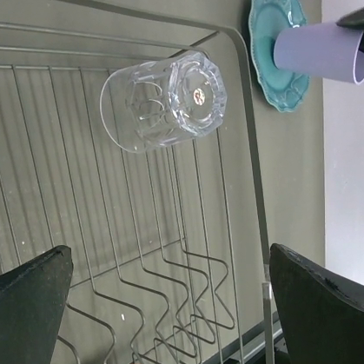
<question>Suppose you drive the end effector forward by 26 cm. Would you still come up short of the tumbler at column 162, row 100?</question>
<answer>No.</answer>
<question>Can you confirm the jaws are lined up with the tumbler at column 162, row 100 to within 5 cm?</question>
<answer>Yes.</answer>
